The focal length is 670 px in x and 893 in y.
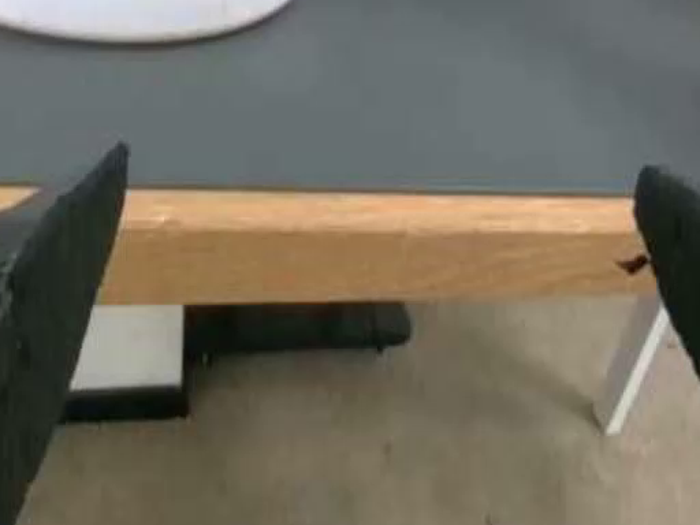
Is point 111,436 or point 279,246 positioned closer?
point 279,246

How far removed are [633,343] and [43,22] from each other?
1254mm

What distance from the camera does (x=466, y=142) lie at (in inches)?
11.04

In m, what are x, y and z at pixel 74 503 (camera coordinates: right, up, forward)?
(-0.435, -0.284, 1.056)

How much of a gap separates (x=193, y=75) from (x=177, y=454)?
0.950 m

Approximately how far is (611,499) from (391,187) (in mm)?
1162

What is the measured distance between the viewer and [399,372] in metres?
1.365

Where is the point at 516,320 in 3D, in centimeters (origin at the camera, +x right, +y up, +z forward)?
(37.6, -9.7, 154.4)

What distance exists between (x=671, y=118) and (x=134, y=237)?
0.261 metres

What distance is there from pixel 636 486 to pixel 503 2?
1.088 m

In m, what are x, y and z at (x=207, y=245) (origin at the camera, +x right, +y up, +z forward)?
(-0.049, 0.005, 0.229)

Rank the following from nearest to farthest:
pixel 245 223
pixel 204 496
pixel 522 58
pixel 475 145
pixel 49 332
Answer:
pixel 49 332, pixel 245 223, pixel 475 145, pixel 522 58, pixel 204 496

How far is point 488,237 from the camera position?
25.6 cm

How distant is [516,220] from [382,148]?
0.056m

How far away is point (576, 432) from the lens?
1351 millimetres

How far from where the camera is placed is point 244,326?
1.298m

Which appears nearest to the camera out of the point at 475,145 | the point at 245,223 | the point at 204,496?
the point at 245,223

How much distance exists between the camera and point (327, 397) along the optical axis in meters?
1.290

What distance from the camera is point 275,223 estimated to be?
0.759 feet

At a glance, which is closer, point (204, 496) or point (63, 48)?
point (63, 48)

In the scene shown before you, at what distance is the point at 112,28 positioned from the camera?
265 millimetres

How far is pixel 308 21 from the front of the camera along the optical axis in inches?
12.80

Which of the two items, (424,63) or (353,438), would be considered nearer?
(424,63)
